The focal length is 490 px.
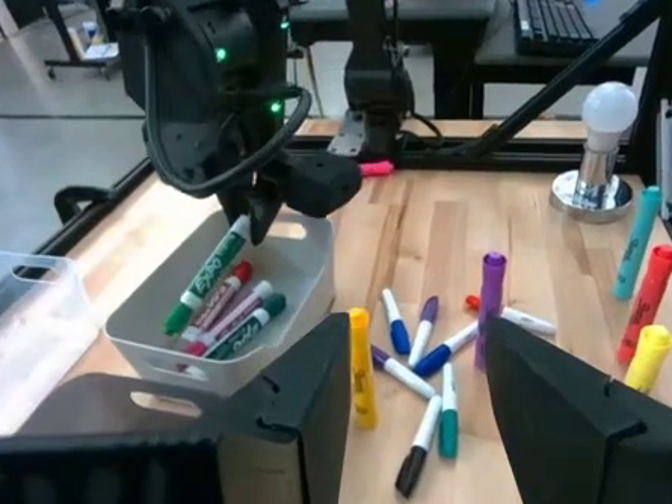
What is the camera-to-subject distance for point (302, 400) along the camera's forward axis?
6.8cm

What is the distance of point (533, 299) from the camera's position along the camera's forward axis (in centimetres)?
47.3

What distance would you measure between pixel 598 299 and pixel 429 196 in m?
0.261

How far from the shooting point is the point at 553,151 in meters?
0.679

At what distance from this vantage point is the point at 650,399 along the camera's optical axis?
66 millimetres

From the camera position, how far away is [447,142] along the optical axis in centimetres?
72.3

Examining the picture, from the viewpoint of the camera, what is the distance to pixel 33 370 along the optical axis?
0.480 metres

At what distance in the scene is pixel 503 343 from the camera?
0.090 meters

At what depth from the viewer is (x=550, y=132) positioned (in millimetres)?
722

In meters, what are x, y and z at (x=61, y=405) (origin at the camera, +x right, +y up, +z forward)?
(-0.231, -0.129, 0.431)

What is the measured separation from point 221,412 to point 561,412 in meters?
0.048

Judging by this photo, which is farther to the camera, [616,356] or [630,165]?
[630,165]

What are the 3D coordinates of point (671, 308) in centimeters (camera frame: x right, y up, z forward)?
(32.0, -5.4, 43.8)

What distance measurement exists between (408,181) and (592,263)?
0.275 m

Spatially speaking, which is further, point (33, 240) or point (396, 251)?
point (33, 240)

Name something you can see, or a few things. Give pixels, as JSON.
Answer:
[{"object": "light grey bin", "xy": [295, 296]}]

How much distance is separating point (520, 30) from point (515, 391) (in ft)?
3.124

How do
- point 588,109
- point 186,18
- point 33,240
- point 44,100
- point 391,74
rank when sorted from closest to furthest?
point 186,18 → point 588,109 → point 391,74 → point 33,240 → point 44,100
